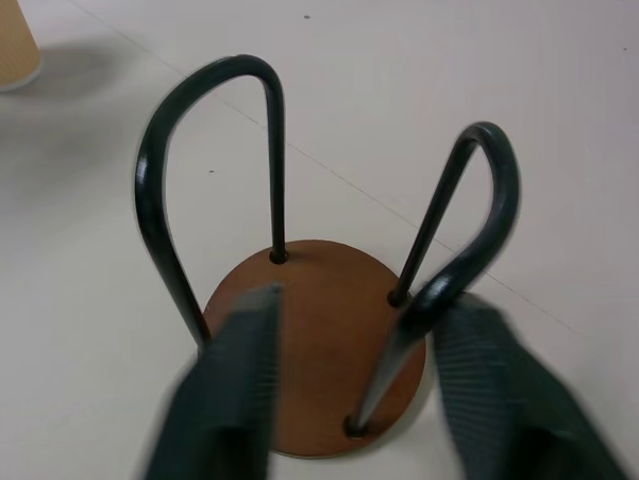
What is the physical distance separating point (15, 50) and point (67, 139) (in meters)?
0.07

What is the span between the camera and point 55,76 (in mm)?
312

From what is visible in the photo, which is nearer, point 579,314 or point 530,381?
point 530,381

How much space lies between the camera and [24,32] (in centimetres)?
27.8

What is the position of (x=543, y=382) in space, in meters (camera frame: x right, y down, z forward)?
(0.035, 0.023, 0.067)

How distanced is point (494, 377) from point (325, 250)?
0.510 feet

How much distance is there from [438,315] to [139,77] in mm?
316

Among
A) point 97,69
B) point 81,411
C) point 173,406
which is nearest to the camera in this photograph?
point 173,406

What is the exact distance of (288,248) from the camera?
21.8cm

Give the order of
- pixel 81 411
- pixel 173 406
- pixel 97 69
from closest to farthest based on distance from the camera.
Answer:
1. pixel 173 406
2. pixel 81 411
3. pixel 97 69

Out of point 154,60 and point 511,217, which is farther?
point 154,60

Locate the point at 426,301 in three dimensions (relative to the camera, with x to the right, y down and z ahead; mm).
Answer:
(20, 12, 80)

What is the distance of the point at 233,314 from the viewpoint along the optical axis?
0.08 m

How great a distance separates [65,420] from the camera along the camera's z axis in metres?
0.17

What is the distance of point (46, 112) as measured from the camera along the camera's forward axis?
0.948 ft

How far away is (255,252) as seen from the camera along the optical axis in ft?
0.74

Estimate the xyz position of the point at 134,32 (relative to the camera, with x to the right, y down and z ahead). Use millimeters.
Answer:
(-157, -176, 350)

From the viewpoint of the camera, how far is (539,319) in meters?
0.21

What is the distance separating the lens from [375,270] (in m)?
0.21

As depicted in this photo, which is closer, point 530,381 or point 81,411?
point 530,381

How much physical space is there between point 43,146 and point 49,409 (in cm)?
17.8

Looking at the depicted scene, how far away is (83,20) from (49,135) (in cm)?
14.6

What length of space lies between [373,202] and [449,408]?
0.587ft
